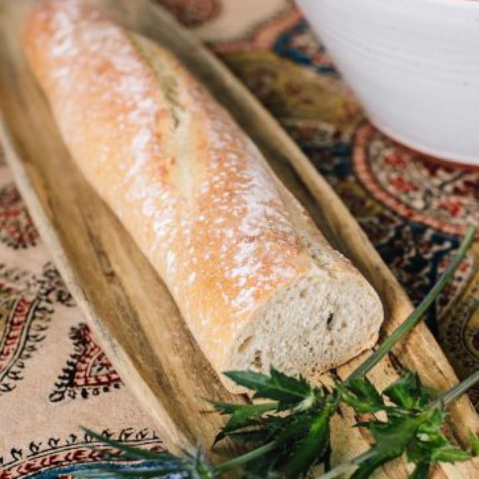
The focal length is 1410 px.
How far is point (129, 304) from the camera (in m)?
0.74
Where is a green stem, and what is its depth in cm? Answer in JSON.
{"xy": [416, 312], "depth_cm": 68.6}
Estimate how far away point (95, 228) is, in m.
0.81
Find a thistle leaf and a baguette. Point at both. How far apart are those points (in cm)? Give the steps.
Thistle leaf: pixel (272, 385), depth ≈ 61.9 cm
Baguette: pixel (198, 200), depth ≈ 73.5 cm
Offset across the image ≈ 9.3 cm
Depth offset = 73.5 − 61.9 = 11.6 cm
Total distance = √(offset across the image² + depth offset²) = √(9.3² + 11.6²) = 14.9 cm
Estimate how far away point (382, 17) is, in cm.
73.4
